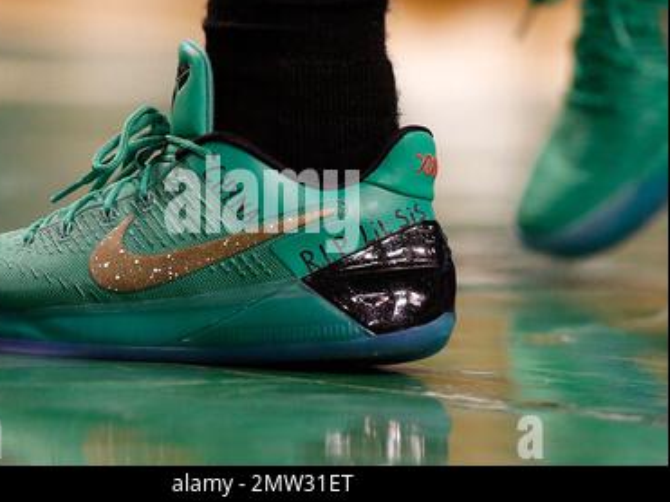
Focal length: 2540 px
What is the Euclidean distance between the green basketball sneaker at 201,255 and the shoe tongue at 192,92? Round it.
approximately 0.1 m

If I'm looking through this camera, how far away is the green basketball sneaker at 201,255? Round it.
approximately 1.4 m

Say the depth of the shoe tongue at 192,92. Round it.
approximately 1.4 m

